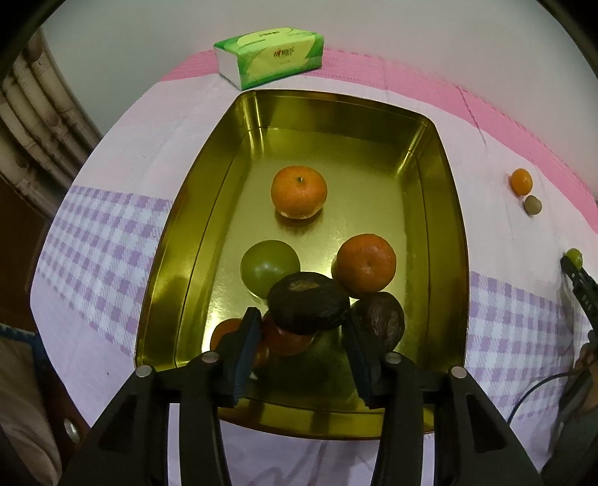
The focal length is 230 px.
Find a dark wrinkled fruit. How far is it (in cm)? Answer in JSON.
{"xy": [308, 303], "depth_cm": 10.3}
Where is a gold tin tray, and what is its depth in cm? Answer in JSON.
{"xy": [179, 258], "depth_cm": 13.4}
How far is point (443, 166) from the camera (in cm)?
13.7
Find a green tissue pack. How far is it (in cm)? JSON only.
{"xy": [269, 56], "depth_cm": 21.1}
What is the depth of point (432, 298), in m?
0.142
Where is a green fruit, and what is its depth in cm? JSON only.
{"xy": [269, 265], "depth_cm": 12.6}
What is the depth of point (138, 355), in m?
0.092
